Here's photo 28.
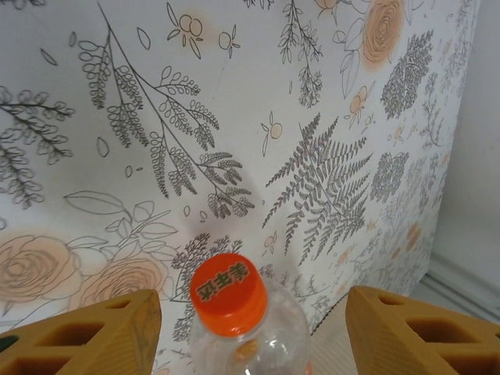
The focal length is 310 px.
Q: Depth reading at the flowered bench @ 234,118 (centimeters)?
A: 13.2 cm.
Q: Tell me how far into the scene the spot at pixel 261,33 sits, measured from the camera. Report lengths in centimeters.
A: 12.2 cm.
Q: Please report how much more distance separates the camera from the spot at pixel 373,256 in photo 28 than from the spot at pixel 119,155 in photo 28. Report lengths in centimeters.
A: 24.4 cm.
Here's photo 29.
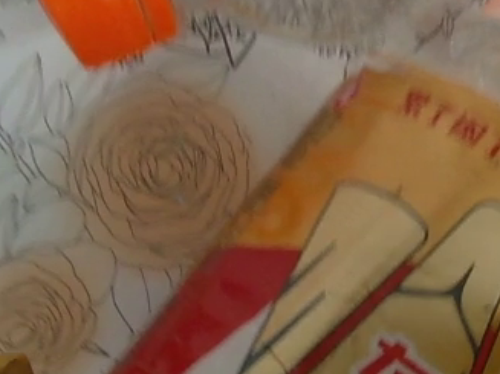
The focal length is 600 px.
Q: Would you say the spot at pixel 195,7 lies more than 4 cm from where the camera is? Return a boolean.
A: True
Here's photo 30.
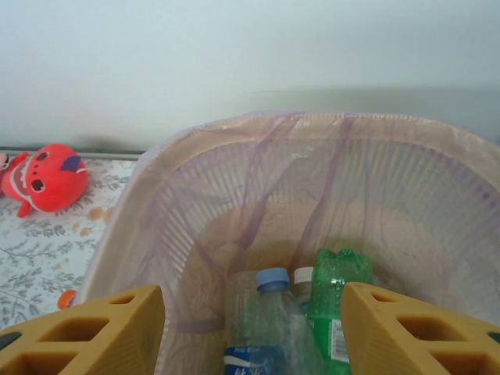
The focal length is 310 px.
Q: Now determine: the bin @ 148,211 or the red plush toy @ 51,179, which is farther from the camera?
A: The red plush toy.
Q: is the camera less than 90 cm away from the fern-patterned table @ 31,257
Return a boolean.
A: True
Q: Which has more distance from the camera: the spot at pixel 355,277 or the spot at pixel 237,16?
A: The spot at pixel 237,16.
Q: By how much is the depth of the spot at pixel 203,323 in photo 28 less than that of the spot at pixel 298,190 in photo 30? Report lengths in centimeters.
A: 15.6 cm.
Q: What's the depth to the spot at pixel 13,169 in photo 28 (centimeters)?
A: 8.8 cm.
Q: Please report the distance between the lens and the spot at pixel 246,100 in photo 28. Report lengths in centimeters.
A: 13.2 cm.
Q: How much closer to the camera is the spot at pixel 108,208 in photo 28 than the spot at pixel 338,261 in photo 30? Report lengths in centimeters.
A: 19.6 cm.
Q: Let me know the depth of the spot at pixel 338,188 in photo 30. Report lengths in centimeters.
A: 27.3 cm.
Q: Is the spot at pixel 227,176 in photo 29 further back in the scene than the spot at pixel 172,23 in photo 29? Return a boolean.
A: True
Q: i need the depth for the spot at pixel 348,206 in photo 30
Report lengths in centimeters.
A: 29.1 cm.
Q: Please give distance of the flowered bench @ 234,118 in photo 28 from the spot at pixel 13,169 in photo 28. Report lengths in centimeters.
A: 8.0 cm.
